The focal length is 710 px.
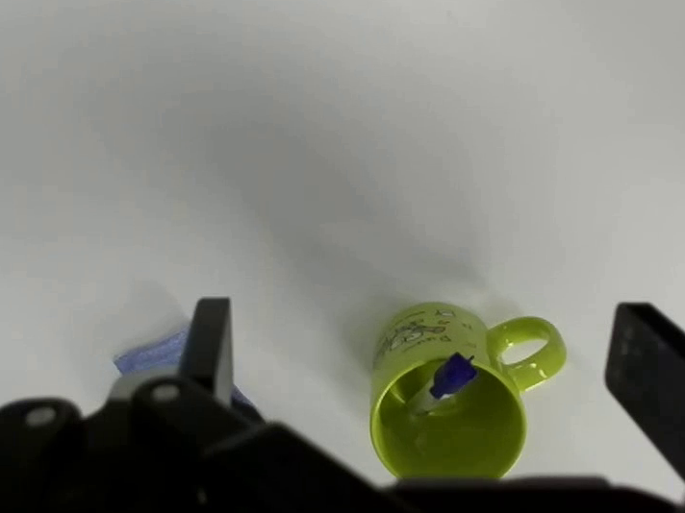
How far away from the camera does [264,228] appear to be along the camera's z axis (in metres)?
0.479

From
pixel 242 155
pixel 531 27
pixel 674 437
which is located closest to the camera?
pixel 674 437

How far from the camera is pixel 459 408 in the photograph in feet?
1.576

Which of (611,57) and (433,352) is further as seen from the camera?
(611,57)

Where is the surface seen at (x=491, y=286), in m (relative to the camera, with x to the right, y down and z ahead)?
(0.098, 0.020, 0.479)

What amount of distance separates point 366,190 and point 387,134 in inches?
1.53

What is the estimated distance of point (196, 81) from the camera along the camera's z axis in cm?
45.7

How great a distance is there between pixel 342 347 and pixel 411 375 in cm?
5.3

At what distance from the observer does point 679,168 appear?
0.452 meters

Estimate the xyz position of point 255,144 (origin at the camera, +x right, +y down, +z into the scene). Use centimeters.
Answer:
(-5.8, -7.5, 46.5)

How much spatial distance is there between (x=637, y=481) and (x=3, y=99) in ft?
1.677

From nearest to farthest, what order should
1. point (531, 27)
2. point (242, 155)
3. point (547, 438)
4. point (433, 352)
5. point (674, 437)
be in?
point (674, 437)
point (433, 352)
point (531, 27)
point (242, 155)
point (547, 438)

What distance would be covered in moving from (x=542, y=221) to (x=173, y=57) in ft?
0.862

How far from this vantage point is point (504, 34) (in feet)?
1.439

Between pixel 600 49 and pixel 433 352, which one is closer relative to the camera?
pixel 433 352

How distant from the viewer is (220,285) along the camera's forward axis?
0.492 m

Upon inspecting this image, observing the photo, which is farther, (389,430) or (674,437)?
(389,430)

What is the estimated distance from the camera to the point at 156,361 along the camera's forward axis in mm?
498

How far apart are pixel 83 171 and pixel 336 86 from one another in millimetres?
184

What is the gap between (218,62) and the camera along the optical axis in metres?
0.453

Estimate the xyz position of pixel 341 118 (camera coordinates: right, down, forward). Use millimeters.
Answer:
(-1, -90, 458)

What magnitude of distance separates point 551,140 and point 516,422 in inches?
6.91

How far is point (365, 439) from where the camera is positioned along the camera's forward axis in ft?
1.687
